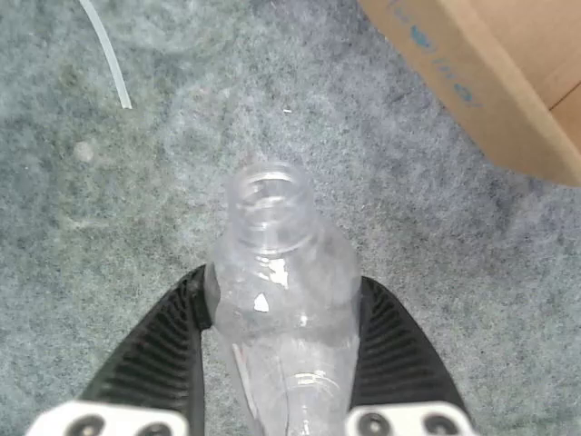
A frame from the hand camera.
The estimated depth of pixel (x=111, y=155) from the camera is 0.165 m.
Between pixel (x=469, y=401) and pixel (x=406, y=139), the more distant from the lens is pixel (x=469, y=401).
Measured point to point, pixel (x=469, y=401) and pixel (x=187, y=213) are 0.160 m apart.
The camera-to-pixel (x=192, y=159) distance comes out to 0.166 m.
